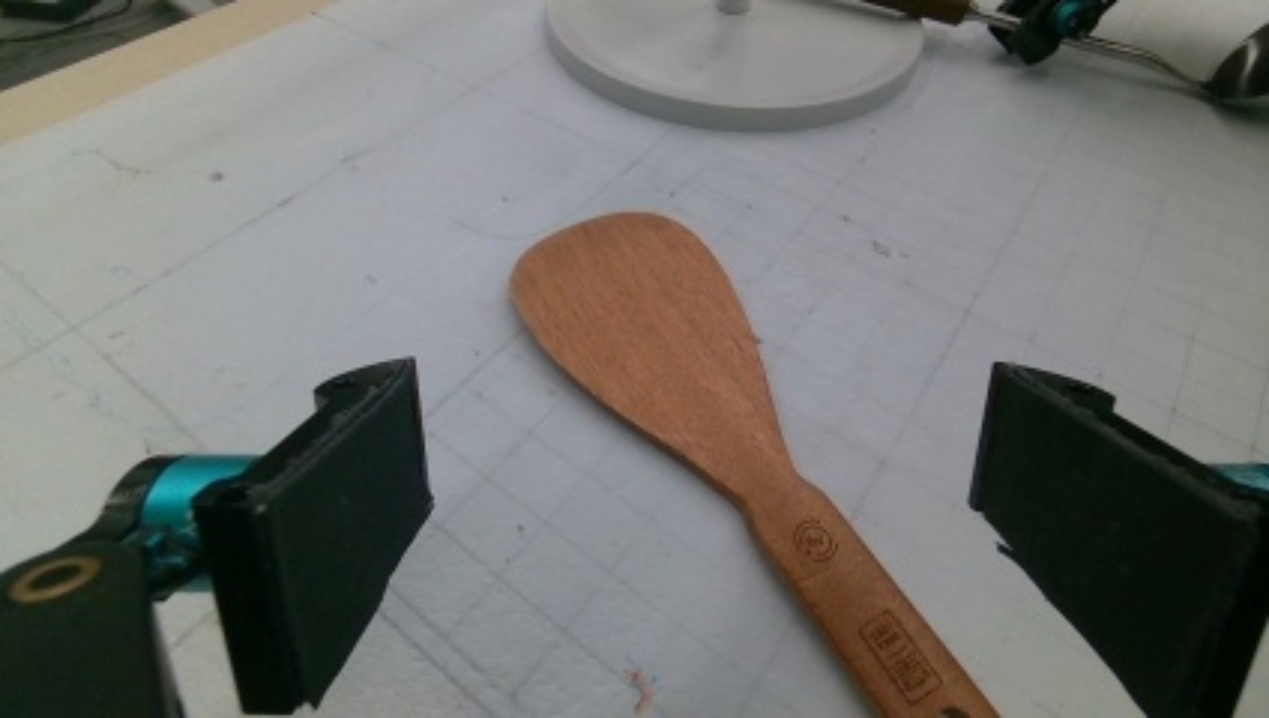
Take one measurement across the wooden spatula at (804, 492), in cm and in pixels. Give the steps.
Physical size ~ 18.0 cm
Edge pixels: (563, 231), (939, 638)
Apparent size = sqrt((939 - 563)**2 + (638 - 231)**2) = 554 px
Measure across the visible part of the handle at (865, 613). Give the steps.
Physical size ~ 2.3 cm
Edge pixels: (831, 641), (897, 589)
Apparent size = sqrt((897 - 831)**2 + (641 - 589)**2) = 84 px
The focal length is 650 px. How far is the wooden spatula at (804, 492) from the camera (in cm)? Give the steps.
Depth = focal length * physical size / apparent size = 650 * 18.0 / 554 = 21.1 cm
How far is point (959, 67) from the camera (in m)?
0.350
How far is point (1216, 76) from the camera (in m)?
0.335
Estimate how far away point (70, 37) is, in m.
1.543
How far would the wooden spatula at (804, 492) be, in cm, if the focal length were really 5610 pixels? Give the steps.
Depth = focal length * physical size / apparent size = 5610 * 18.0 / 554 = 182.3 cm
